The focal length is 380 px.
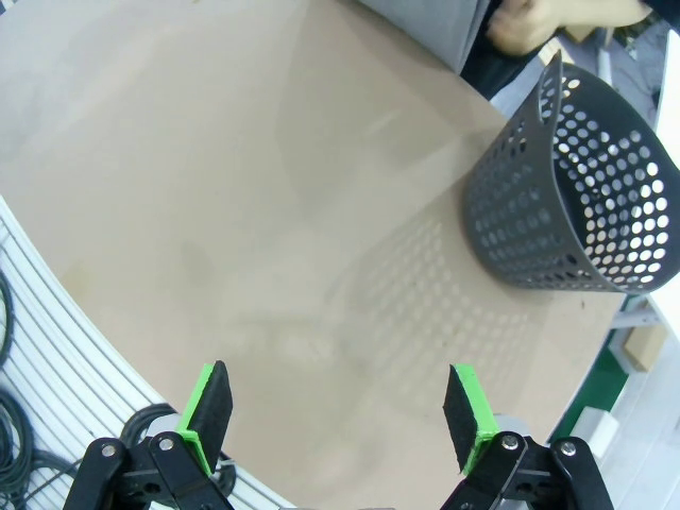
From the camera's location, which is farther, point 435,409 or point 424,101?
point 424,101

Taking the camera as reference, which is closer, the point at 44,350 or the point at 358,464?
the point at 358,464

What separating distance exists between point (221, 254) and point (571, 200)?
483mm

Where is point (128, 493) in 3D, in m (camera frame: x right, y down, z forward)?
(-0.057, 0.061, 0.079)

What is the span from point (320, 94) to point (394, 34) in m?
0.175

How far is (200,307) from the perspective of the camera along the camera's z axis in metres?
0.400

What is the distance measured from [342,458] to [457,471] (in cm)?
15.2

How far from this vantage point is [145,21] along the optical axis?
1.452ft

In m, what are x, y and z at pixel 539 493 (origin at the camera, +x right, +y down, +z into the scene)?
(0.052, 0.060, 0.079)

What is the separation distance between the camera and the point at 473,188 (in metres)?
0.432

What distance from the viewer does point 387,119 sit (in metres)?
0.481

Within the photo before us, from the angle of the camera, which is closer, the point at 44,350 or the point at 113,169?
the point at 113,169

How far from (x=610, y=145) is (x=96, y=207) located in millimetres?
633

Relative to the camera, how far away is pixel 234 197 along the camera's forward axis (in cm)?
42.7

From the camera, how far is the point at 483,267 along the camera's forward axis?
47.2cm

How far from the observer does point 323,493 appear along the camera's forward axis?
390 mm

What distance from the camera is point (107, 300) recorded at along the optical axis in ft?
1.247

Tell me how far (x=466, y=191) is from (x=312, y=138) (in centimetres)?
20.4

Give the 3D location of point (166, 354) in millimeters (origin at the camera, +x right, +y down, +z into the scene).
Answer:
(-192, 97, 384)

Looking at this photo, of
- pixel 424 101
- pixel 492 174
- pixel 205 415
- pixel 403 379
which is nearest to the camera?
pixel 205 415

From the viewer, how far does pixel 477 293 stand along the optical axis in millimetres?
464

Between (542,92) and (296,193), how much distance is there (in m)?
0.286

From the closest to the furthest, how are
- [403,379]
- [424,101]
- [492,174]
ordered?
[492,174], [403,379], [424,101]
